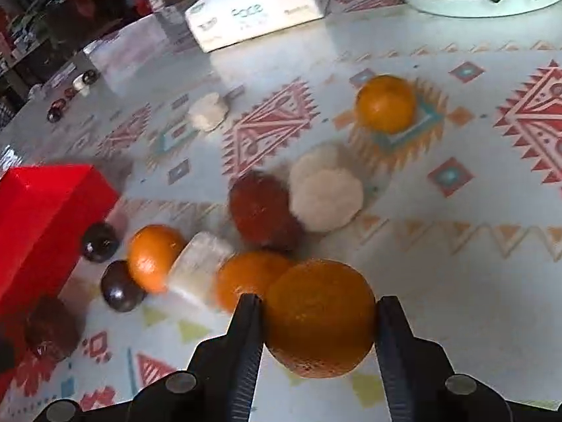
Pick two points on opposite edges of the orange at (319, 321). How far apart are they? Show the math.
Actual size ≈ 3.5 cm
Edges: (319, 259), (319, 378)
Size in the image = 378 - 259 = 119 px
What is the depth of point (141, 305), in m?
0.20
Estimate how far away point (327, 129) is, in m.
0.23
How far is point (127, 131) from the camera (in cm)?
35.5
